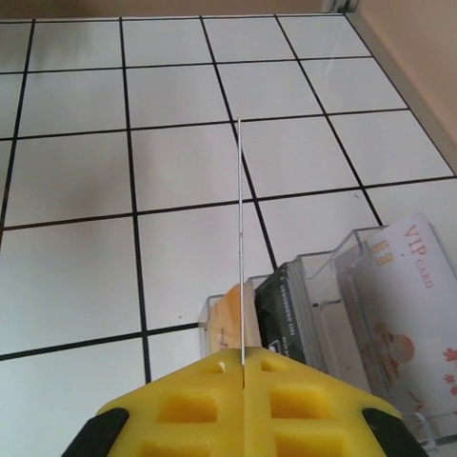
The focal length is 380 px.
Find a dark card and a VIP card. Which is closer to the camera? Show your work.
Dark card: pixel (286, 309), depth ≈ 19.2 cm
VIP card: pixel (417, 314), depth ≈ 16.6 cm
Comparison: 16.6 < 19.2
Answer: VIP card
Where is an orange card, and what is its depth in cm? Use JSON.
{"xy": [229, 319], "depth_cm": 21.2}
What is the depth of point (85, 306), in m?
0.256
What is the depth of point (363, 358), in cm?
17.6
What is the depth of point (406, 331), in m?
0.166
